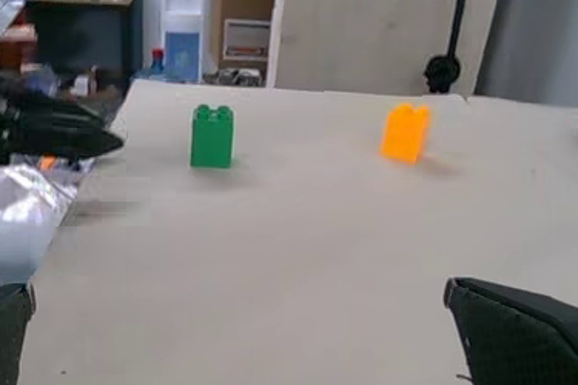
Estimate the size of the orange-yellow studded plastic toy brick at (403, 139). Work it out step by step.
Real span ≈ 4.7 cm
Edge pixels: (400, 159), (411, 105)
Span in the image = √((411 - 400)² + (159 - 105)²) = 55 px
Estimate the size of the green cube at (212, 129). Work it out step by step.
Real span ≈ 4.4 cm
Edge pixels: (211, 166), (214, 109)
Span in the image = √((214 - 211)² + (166 - 109)²) = 57 px
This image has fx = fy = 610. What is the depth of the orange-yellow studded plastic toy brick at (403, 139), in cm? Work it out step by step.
Distance from the camera = focal length · real span / span in the image = 610 · 4.7 / 55 = 52.1 cm
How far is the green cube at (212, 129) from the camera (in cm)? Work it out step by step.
Distance from the camera = focal length · real span / span in the image = 610 · 4.4 / 57 = 47.1 cm
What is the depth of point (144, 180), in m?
0.451
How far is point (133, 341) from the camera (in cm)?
27.2
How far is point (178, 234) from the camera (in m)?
0.373
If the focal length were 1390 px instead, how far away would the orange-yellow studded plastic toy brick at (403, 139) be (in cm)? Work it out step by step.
Distance from the camera = focal length · real span / span in the image = 1390 · 4.7 / 55 = 118.8 cm
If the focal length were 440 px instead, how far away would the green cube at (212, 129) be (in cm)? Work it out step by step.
Distance from the camera = focal length · real span / span in the image = 440 · 4.4 / 57 = 34.0 cm
